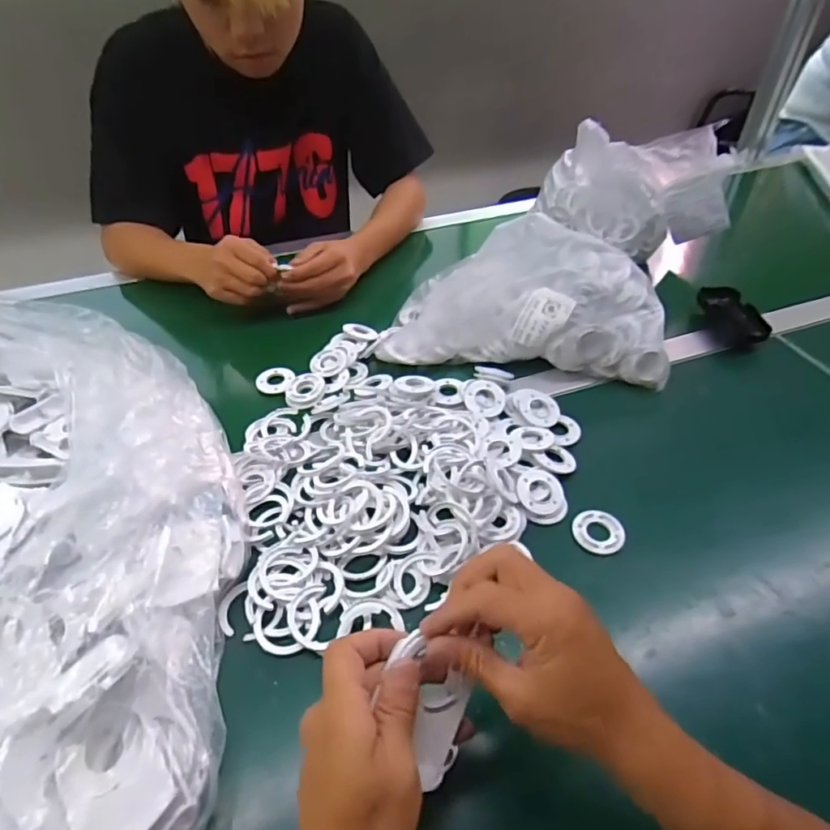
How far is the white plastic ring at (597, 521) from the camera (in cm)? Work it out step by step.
Edges: (571, 532), (625, 532)
True size: about 4.8 cm
Size in the image = 625 - 571 = 54 px
Focal length: about 560 px
Depth = focal length * true size / size in the image = 560 * 4.8 / 54 = 49.8 cm
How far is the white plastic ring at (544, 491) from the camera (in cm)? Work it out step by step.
Edges: (536, 467), (536, 522)
True size: about 5.1 cm
Size in the image = 522 - 467 = 55 px
Depth = focal length * true size / size in the image = 560 * 5.1 / 55 = 51.9 cm
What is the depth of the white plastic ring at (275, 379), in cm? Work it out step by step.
Edges: (255, 379), (294, 379)
True size: about 4.6 cm
Size in the image = 294 - 255 = 39 px
Depth = focal length * true size / size in the image = 560 * 4.6 / 39 = 66.1 cm
